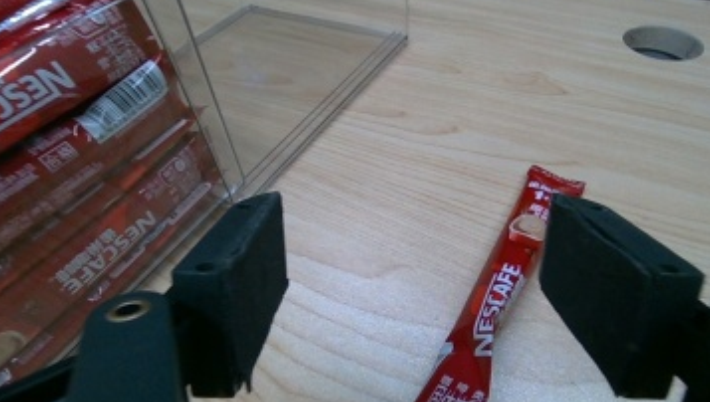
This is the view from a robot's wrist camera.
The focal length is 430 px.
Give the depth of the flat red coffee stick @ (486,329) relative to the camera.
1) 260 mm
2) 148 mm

2

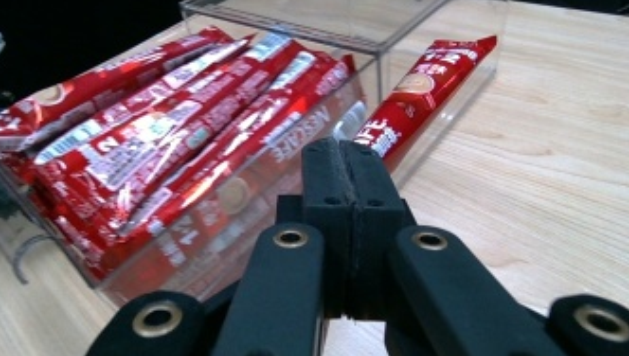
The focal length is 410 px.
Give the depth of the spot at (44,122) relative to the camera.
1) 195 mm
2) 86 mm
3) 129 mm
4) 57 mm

1

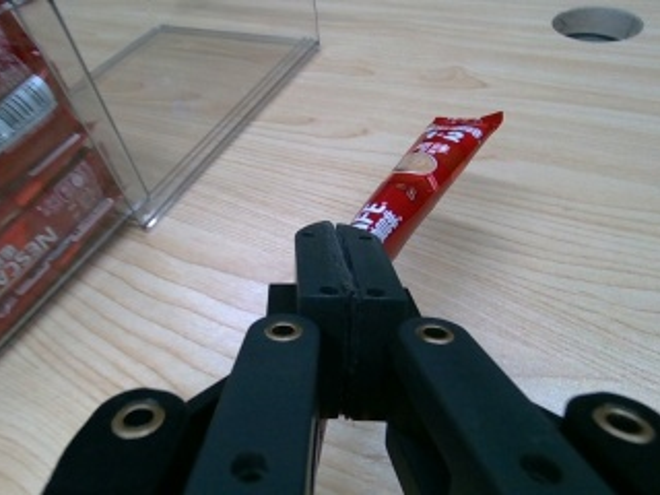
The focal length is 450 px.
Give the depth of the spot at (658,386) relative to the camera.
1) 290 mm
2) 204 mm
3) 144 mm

3

